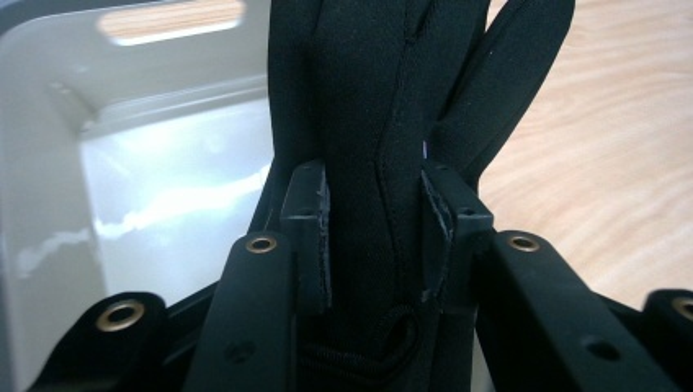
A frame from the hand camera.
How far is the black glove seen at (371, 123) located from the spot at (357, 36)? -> Roughly 2.3 centimetres
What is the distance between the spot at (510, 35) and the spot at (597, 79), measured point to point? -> Roughly 33.8 centimetres
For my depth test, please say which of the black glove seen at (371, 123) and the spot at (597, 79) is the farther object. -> The spot at (597, 79)
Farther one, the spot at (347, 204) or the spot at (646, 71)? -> The spot at (646, 71)
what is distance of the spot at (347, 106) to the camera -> Roughly 9.4 centimetres
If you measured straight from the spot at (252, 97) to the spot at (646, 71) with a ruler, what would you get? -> Roughly 40.8 centimetres
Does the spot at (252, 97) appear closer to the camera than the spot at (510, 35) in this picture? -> No
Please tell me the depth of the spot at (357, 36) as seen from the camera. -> Roughly 9.2 centimetres
